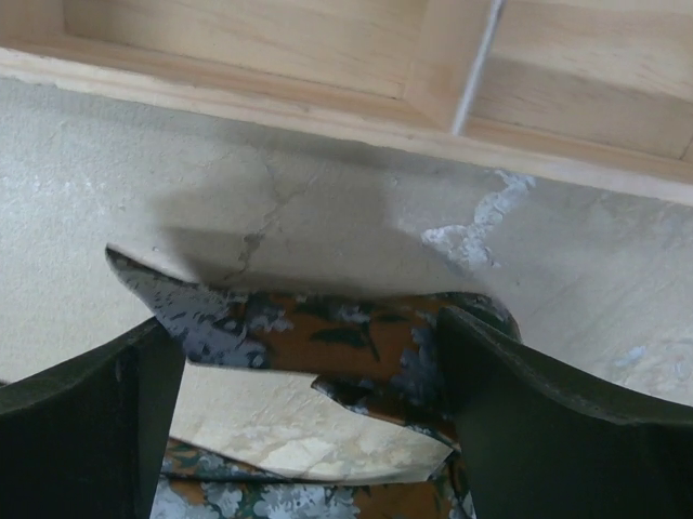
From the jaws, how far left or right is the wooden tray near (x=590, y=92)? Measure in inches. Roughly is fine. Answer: Right 4in.
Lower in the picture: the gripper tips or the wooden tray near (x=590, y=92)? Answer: The gripper tips.
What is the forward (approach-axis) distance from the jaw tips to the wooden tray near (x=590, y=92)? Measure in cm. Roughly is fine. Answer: 6cm.
